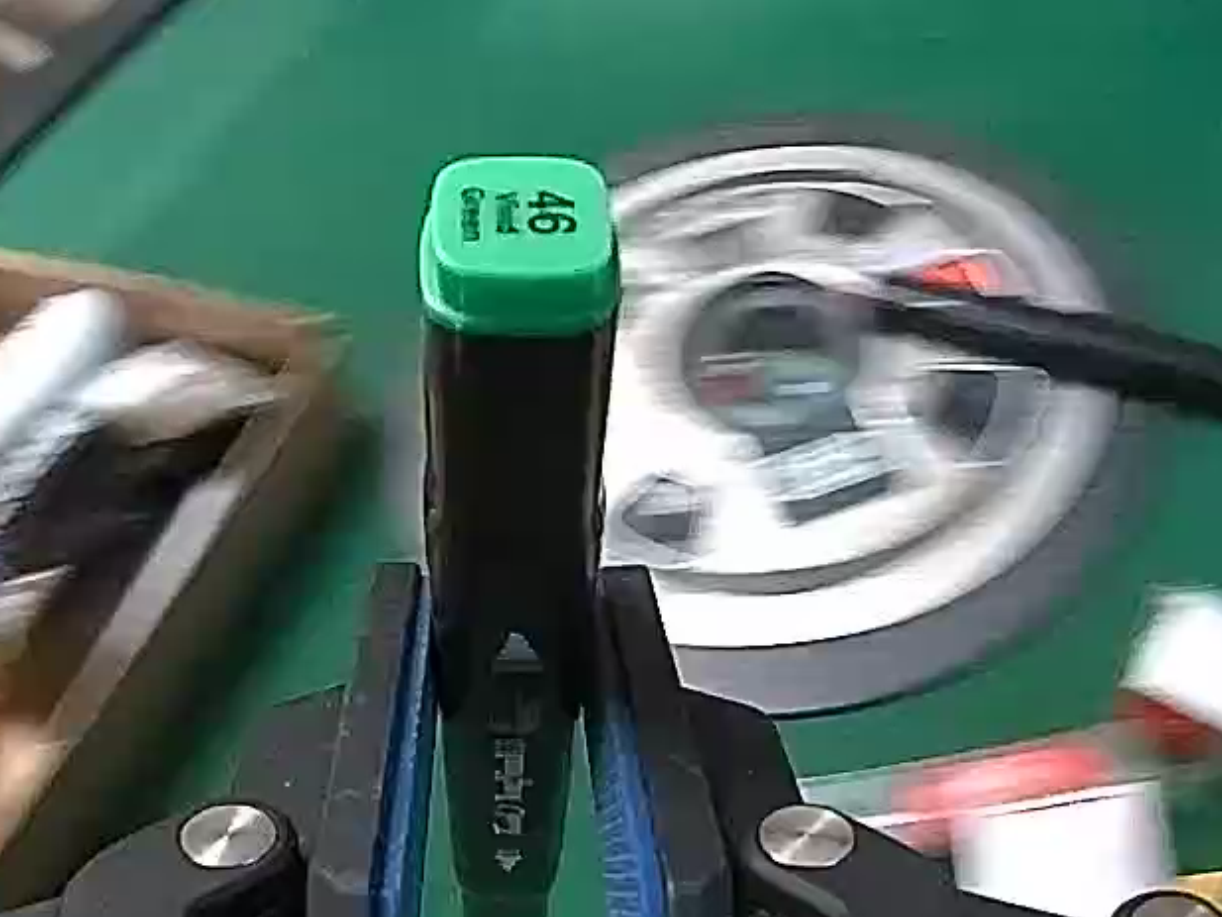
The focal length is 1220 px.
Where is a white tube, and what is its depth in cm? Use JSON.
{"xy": [38, 375], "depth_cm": 37.8}
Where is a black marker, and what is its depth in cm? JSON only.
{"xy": [517, 543], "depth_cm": 9.6}
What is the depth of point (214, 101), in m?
0.543
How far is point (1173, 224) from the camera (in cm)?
33.6
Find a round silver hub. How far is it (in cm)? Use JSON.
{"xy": [860, 424], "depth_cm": 31.7}
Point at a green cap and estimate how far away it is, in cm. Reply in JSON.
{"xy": [523, 250], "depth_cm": 8.2}
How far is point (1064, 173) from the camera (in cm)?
36.5
